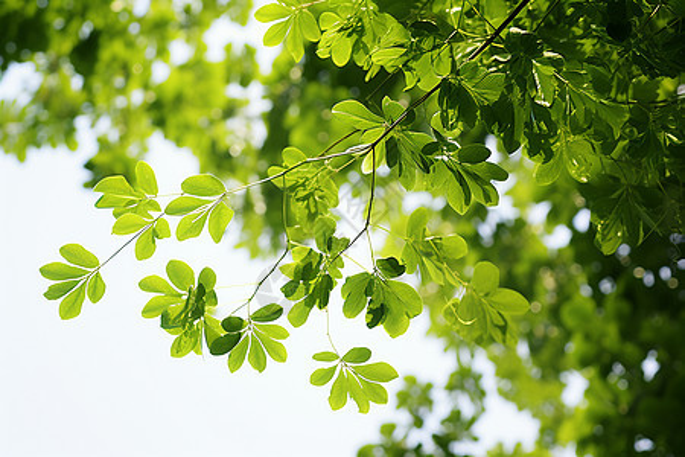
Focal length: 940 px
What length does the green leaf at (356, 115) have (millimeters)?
54 millimeters.
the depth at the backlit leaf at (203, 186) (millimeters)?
1020 millimeters.
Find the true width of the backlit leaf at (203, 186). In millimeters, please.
21 millimeters.
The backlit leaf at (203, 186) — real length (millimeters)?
46 millimeters.
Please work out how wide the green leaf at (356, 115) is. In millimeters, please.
25 millimeters.
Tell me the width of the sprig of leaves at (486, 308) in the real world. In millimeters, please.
89 millimeters.
